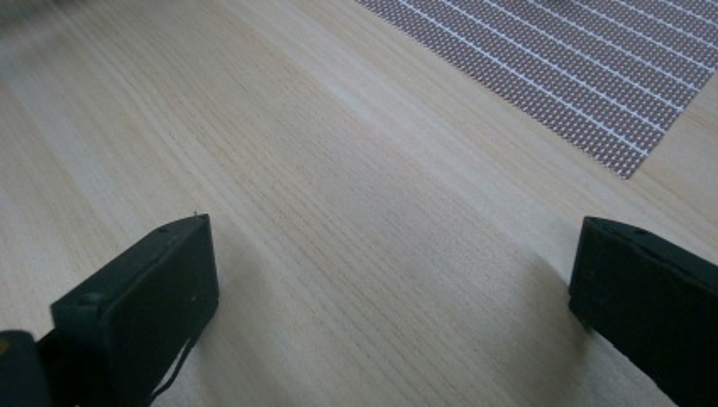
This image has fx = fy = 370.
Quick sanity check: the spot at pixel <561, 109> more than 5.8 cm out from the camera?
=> yes
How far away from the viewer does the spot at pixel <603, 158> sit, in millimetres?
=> 116 mm
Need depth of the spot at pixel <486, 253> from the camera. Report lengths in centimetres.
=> 10.3 cm
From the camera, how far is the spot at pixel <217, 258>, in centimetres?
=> 10.3 cm
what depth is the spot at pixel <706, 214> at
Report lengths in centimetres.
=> 10.7 cm
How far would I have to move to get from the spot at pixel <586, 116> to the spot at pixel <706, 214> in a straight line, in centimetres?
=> 4.4 cm
